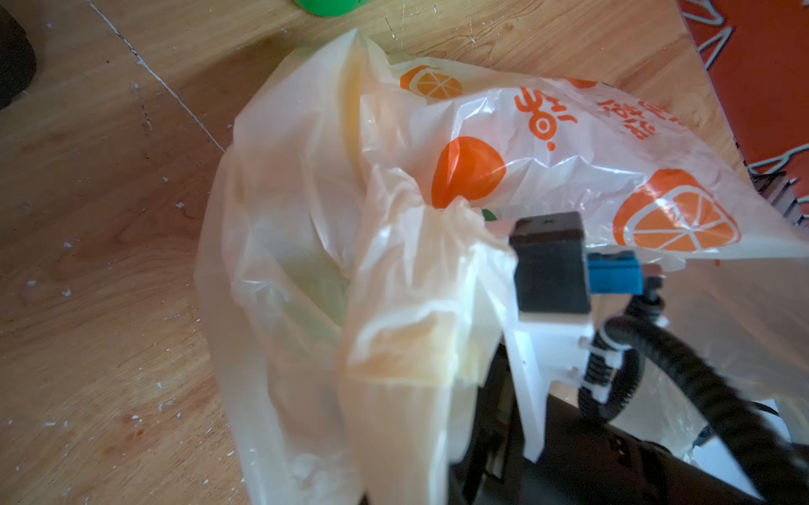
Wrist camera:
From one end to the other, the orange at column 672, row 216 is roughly five centimetres.
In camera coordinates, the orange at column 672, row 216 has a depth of fourteen centimetres.
